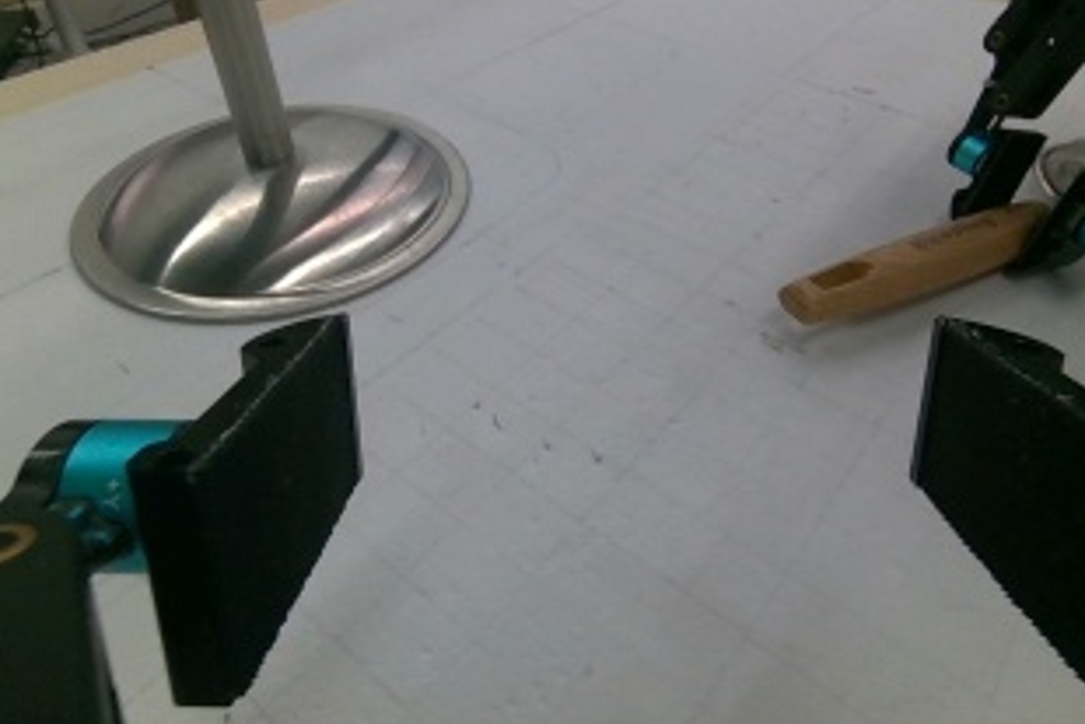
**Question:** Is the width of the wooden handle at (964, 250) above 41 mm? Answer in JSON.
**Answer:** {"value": false}

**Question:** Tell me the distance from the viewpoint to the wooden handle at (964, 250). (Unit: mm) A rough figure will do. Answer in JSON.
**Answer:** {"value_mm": 260}

